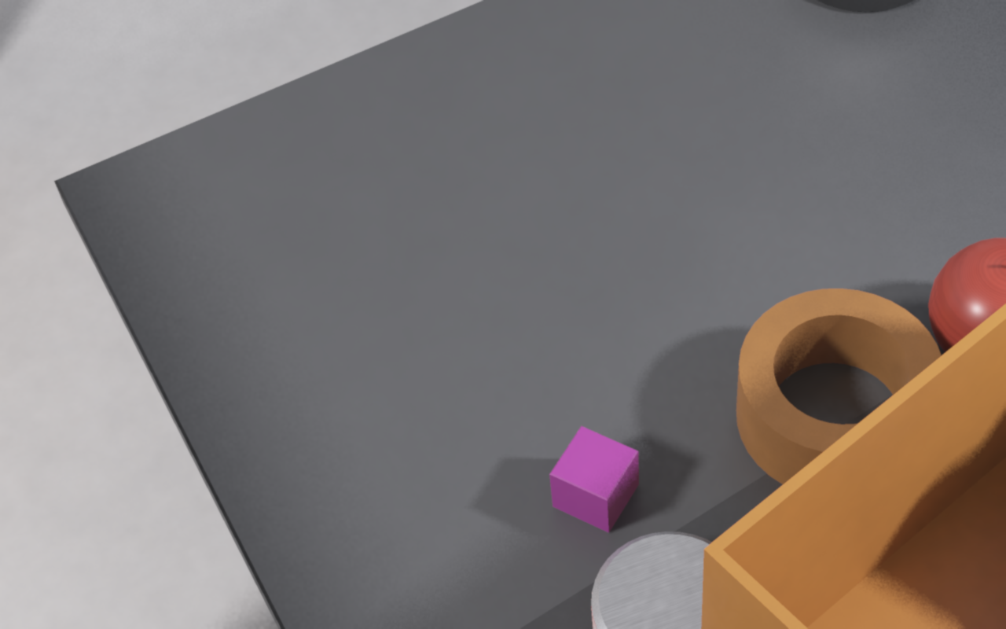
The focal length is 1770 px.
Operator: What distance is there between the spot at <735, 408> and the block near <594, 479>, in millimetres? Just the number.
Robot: 115
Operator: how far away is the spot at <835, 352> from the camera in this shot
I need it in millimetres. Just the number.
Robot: 1056
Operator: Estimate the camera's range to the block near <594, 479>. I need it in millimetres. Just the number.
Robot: 987
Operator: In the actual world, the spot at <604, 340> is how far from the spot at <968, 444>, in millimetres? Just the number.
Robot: 239
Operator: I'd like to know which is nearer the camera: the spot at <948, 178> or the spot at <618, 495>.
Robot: spot at <618, 495>
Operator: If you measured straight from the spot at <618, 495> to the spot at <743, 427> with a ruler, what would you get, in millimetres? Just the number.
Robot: 88
